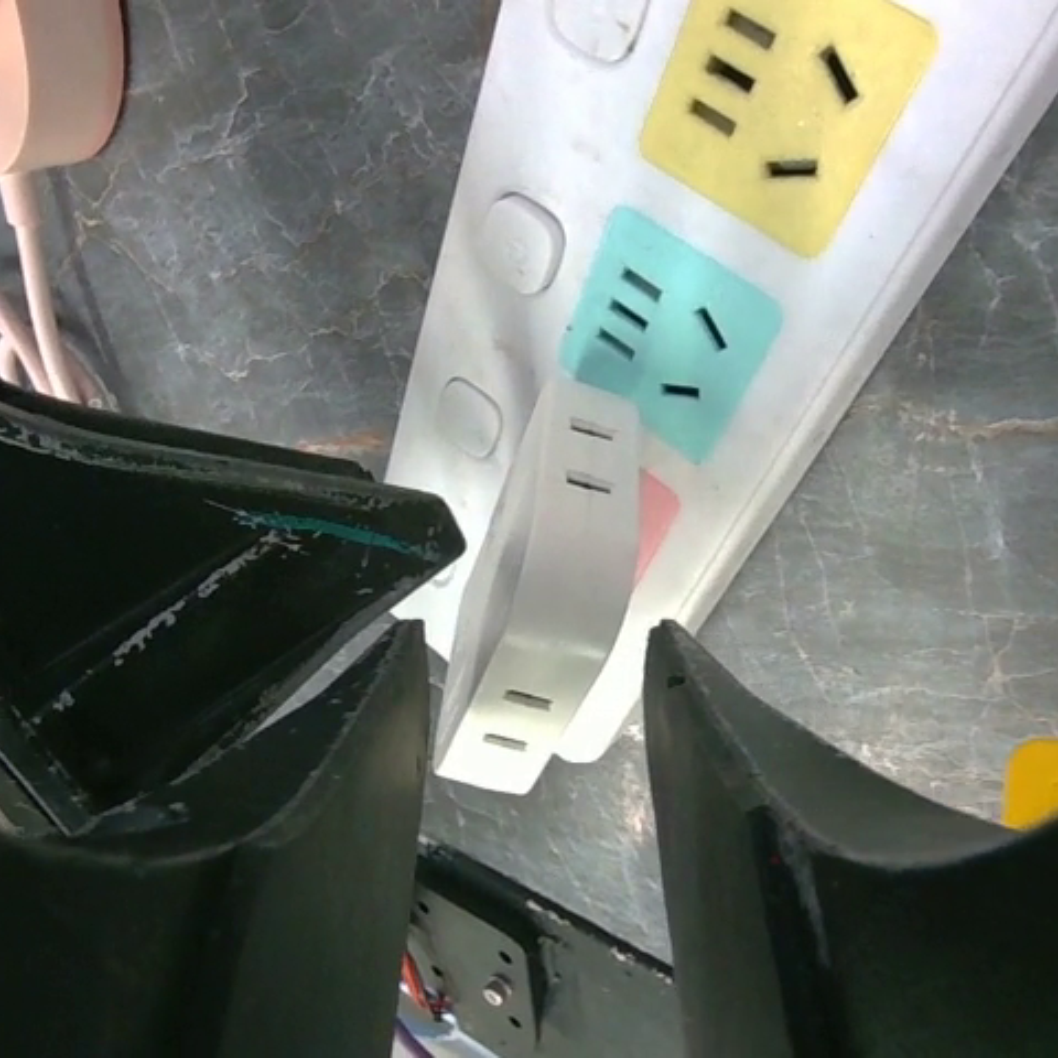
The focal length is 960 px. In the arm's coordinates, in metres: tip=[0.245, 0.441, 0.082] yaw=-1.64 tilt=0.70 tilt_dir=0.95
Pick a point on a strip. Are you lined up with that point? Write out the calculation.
Strip: at (587, 265)
Going straight down, the gripper lands at: (536, 639)
Offset right in the picture ~ -0.017 m (as if seen from straight overhead; perspective puts the point's pixel right of the landing spot)
Offset up in the picture ~ 0.047 m
Picture right, in the arm's axes = (cos(yaw), sin(yaw)) = (cos(-1.64), sin(-1.64)) = (-0.069, -0.998)
Picture up, in the arm's axes = (-sin(yaw), cos(yaw)) = (0.998, -0.069)
Move = offset right * picture right + offset up * picture up = -0.017 * (-0.069, -0.998) + 0.047 * (0.998, -0.069) = (0.048, 0.014) m
New position = tip + move = (0.245, 0.441) + (0.048, 0.014) = (0.293, 0.455) m
Distance to move = sqrt(0.048**2 + 0.014**2) = 0.050 m
Lined up (within 0.02 m)? 0.050 >= 0.02, so no
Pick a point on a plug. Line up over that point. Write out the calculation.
Plug: at (560, 578)
Going straight down, the gripper lands at: (536, 639)
Offset right in the picture ~ 0.008 m
Offset up in the picture ~ 0.017 m
Picture right, in the arm's axes = (cos(yaw), sin(yaw)) = (cos(-1.64), sin(-1.64)) = (-0.069, -0.998)
Picture up, in the arm's axes = (-sin(yaw), cos(yaw)) = (0.998, -0.069)
Move = offset right * picture right + offset up * picture up = 0.008 * (-0.069, -0.998) + 0.017 * (0.998, -0.069) = (0.016, -0.009) m
New position = tip + move = (0.245, 0.441) + (0.016, -0.009) = (0.261, 0.432) m
Distance to move = sqrt(0.016**2 + (-0.009)**2) = 0.018 m
Lined up before moving (within 0.02 m)? 0.018 < 0.02, so yes
